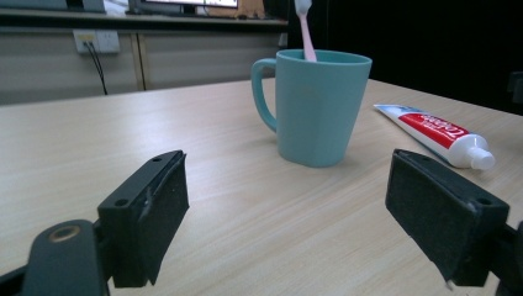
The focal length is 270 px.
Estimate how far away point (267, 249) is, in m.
0.169
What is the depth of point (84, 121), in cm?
33.8
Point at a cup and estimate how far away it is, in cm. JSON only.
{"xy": [320, 86], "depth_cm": 21.9}
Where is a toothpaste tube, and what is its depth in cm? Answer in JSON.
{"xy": [460, 146], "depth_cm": 26.4}
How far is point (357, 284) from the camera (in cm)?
15.0
